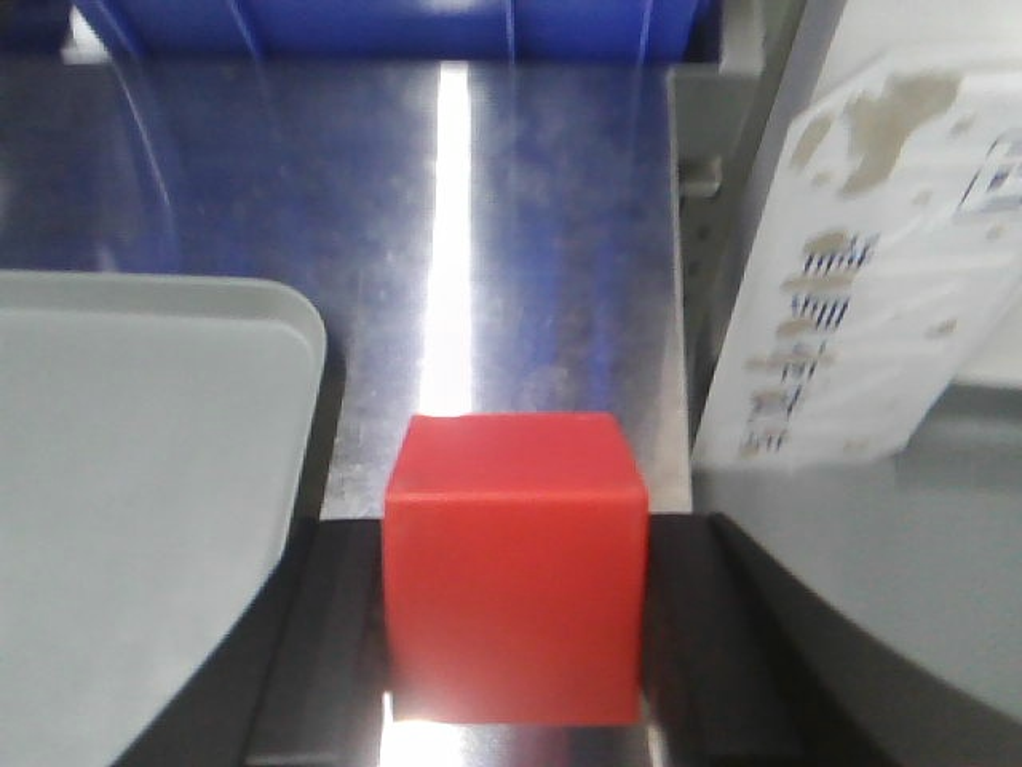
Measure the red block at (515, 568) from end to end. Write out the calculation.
Physical span ~ 4.3 cm
Edge pixels: (515, 414), (515, 721)
Span in the image = 721 - 414 = 307 px
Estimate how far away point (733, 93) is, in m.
0.383
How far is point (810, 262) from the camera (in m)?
0.765
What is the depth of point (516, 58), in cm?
38.2
